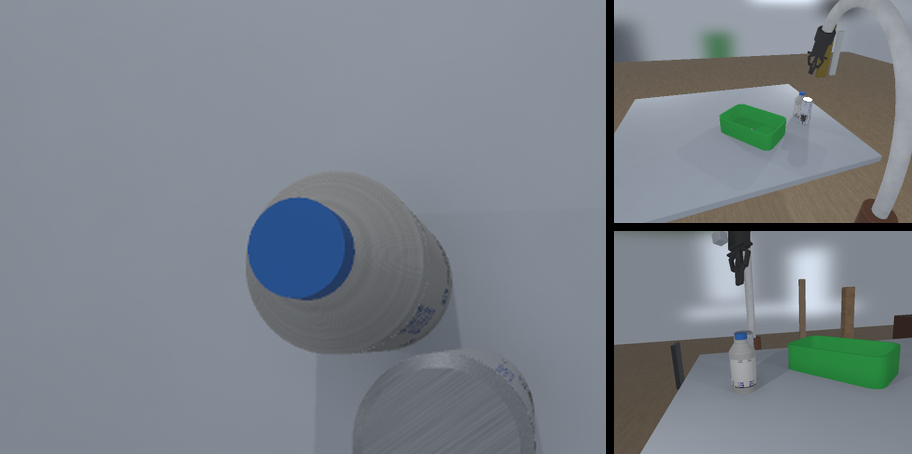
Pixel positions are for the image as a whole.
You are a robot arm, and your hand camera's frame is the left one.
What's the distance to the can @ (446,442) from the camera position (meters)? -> About 0.214 meters from the camera.
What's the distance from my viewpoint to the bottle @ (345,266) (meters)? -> 0.227 meters.
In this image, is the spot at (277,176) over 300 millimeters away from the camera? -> Yes.
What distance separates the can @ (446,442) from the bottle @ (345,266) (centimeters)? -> It's about 5.8 centimeters.
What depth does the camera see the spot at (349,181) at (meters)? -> Looks like 0.263 meters.
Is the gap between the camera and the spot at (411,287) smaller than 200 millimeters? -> No.
